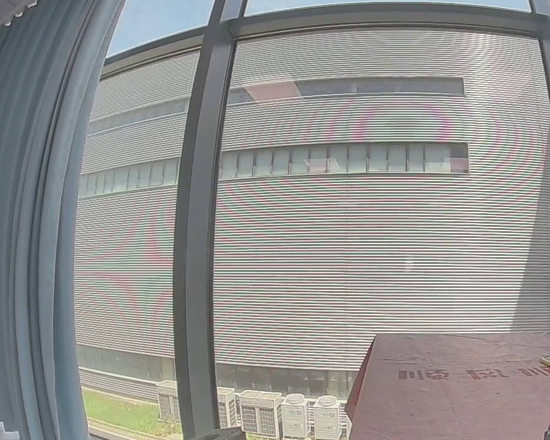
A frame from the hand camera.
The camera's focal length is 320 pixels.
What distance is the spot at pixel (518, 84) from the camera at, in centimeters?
around 104.7 cm

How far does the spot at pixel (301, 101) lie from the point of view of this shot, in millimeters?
around 1353 mm

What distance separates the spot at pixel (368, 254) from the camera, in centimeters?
around 114.6 cm

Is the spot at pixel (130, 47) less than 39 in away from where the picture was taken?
no

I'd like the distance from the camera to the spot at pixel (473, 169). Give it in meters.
around 1.057 m

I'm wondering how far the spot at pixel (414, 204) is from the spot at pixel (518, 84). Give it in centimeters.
around 70.2 cm

